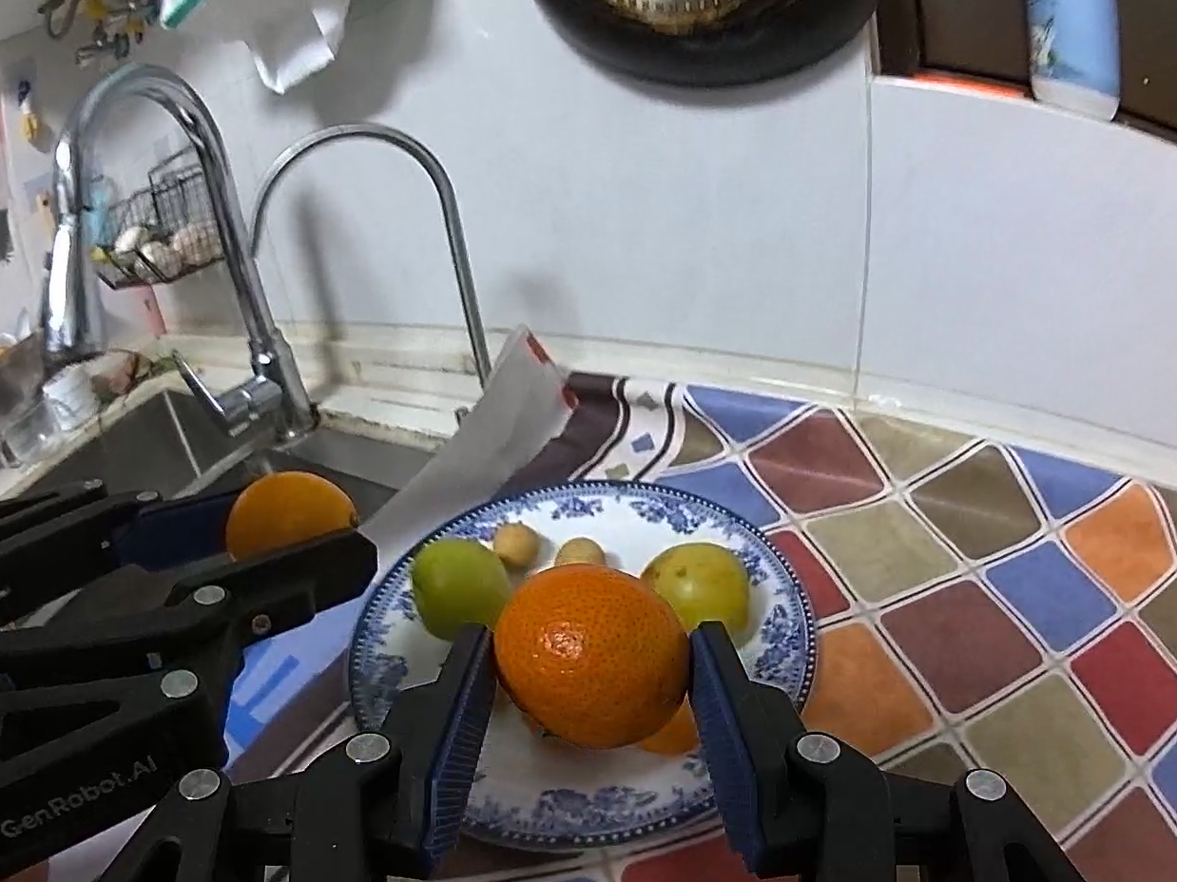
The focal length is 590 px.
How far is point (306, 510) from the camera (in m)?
0.140
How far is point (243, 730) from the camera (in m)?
0.249
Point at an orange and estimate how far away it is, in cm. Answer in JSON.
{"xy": [590, 650], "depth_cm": 10.4}
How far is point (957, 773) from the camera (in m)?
0.183
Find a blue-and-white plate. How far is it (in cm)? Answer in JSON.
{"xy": [537, 792], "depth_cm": 20.1}
